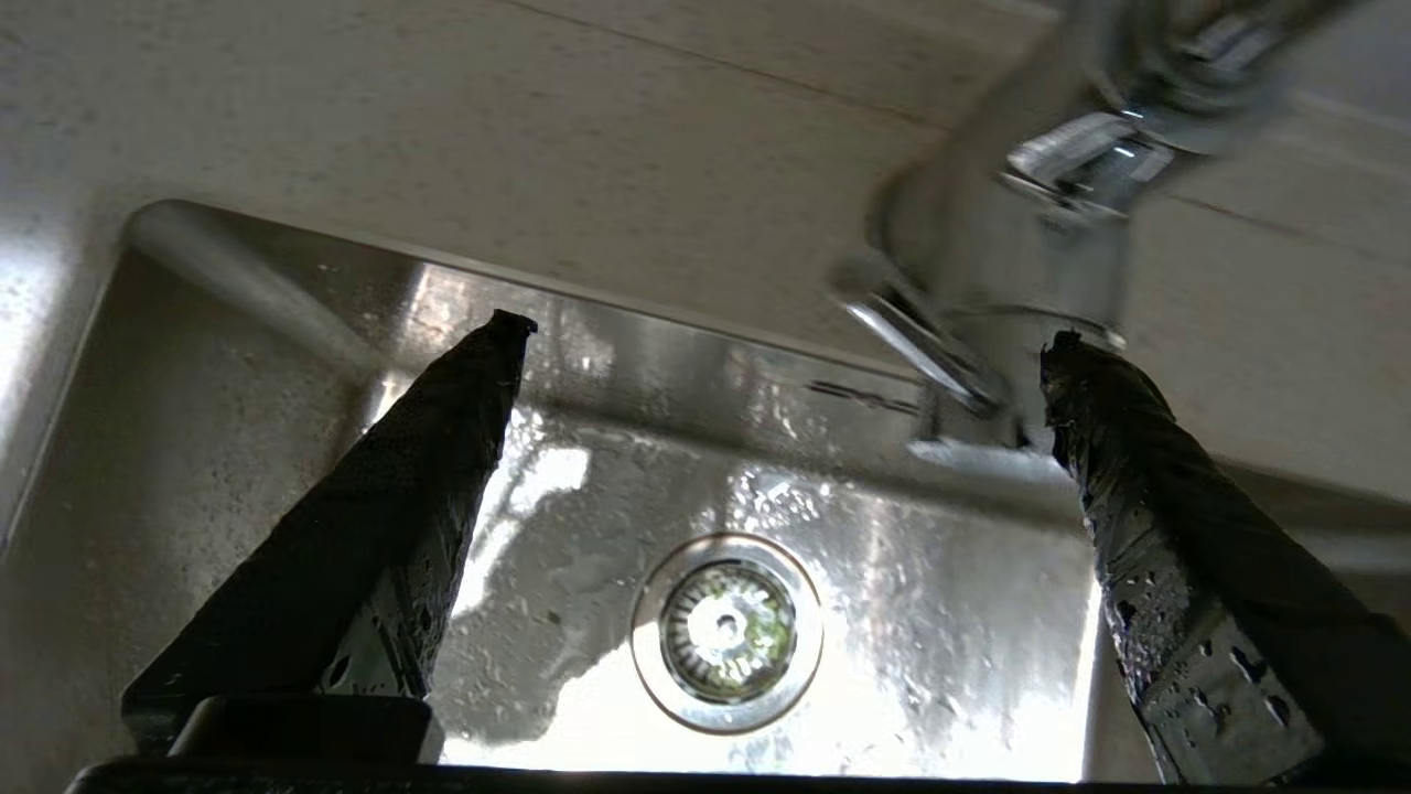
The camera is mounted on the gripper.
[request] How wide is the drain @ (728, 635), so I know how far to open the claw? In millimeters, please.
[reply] about 118 mm
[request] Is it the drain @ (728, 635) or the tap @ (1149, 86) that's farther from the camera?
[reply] the drain
